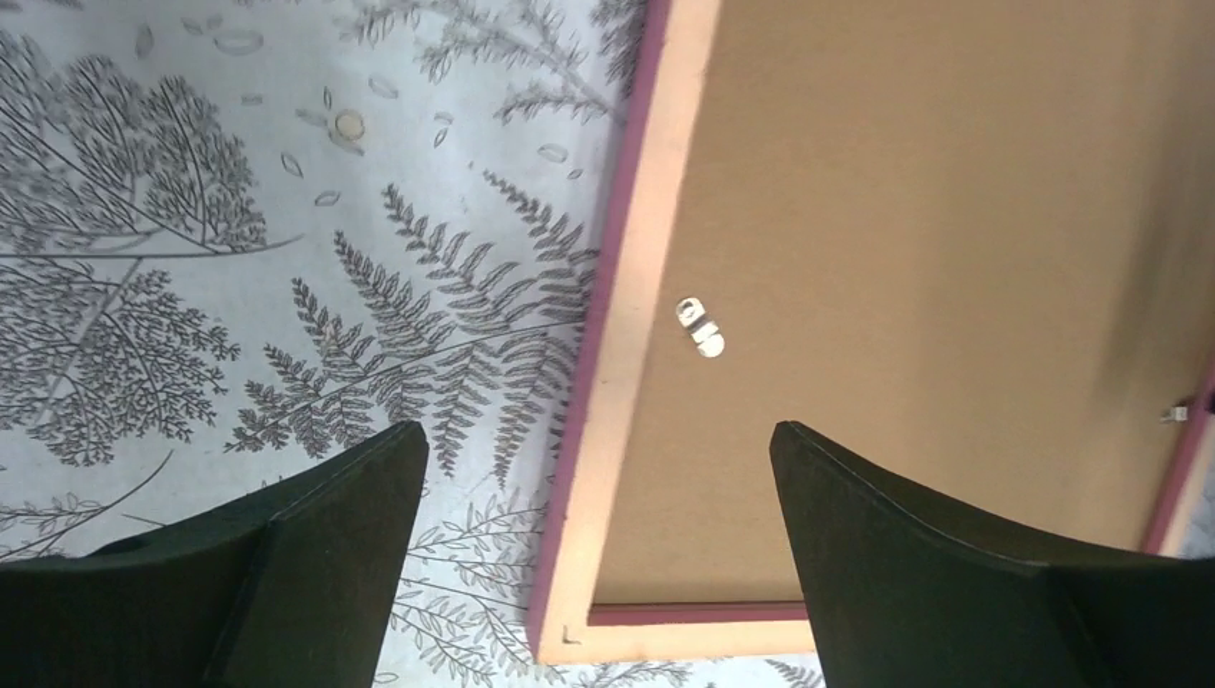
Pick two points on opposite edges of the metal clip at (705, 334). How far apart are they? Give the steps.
True size ≈ 2.4 cm
Edges: (683, 300), (719, 356)
Apparent size = √((719 − 683)² + (356 − 300)²) = 67 px
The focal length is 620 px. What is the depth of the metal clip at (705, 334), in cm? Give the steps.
Depth = focal length × true size / apparent size = 620 × 2.4 / 67 = 22.2 cm
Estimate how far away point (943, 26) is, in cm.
21.7
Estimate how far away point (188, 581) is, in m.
0.06
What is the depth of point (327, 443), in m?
0.19
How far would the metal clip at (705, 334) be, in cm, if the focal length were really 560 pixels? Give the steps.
Depth = focal length × true size / apparent size = 560 × 2.4 / 67 = 20.1 cm
